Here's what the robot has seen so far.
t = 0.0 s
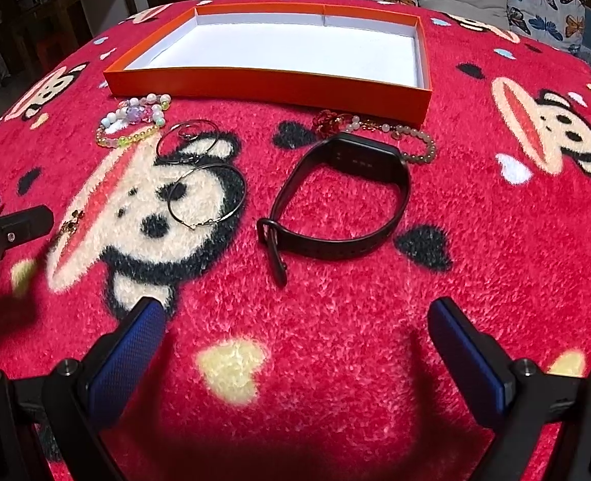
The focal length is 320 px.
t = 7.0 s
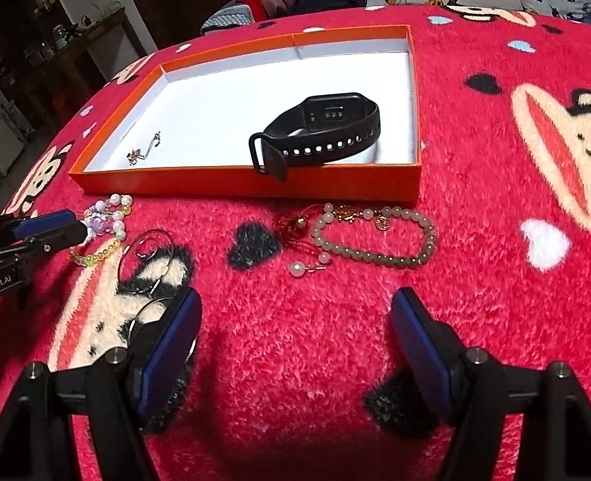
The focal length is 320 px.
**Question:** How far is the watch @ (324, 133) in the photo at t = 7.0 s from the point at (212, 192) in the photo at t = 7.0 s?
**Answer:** Approximately 3.6 in.

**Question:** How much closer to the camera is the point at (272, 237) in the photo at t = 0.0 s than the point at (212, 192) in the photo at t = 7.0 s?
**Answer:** 2.2 in.

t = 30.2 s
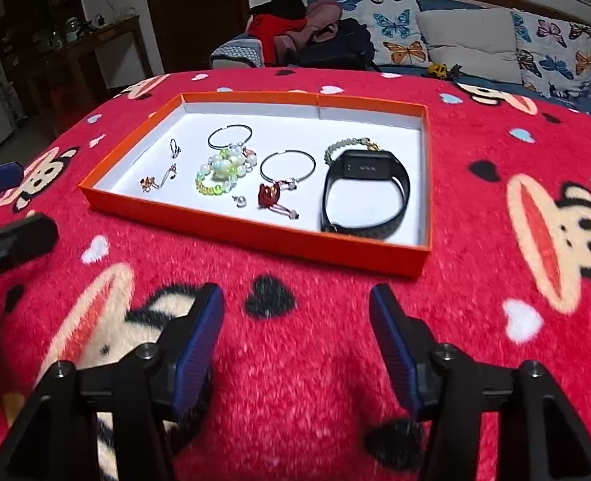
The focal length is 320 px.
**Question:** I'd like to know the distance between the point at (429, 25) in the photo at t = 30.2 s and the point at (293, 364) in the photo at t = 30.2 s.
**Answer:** Approximately 69.1 in.

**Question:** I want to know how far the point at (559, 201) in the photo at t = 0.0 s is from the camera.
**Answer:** Approximately 6.5 in.

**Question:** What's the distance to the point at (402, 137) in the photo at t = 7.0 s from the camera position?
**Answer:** Approximately 7.4 in.

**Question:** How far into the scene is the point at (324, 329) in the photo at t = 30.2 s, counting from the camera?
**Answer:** Approximately 6.9 in.

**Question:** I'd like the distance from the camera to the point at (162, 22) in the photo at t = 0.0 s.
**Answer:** Approximately 15.9 in.

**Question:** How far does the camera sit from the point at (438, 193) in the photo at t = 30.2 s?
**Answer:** Approximately 9.5 in.

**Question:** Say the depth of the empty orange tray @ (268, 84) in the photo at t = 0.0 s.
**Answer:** Approximately 8.3 in.

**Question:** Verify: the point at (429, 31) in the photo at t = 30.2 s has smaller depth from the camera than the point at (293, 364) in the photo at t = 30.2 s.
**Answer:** No.

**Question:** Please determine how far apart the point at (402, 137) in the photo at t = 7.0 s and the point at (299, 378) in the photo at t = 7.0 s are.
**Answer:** Approximately 6.1 in.

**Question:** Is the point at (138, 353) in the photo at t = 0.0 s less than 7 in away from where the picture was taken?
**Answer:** Yes.

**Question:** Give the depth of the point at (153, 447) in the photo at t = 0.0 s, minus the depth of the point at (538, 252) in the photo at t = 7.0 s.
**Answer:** -0.9 in.

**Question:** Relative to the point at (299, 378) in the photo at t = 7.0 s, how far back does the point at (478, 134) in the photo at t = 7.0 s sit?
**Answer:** Approximately 1.9 in.

